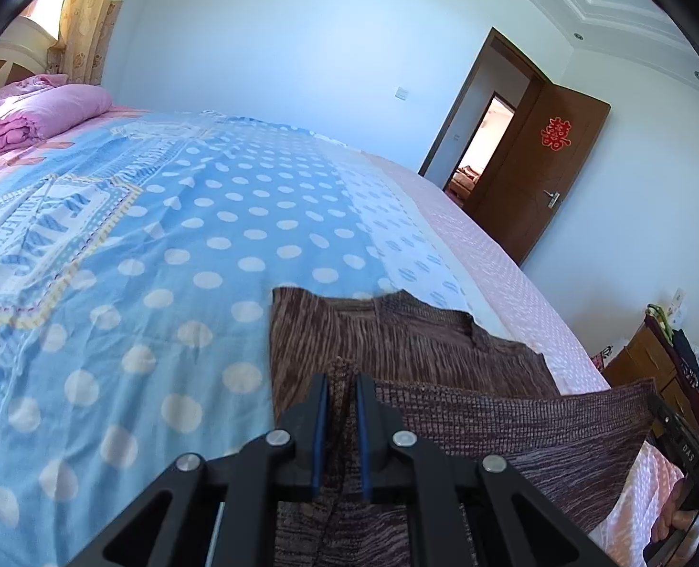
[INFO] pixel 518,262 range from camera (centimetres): 218.5
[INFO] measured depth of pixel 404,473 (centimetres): 6.3
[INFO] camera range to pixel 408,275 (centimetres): 42.4
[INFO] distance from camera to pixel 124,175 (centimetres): 35.2
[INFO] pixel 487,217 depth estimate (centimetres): 255.7
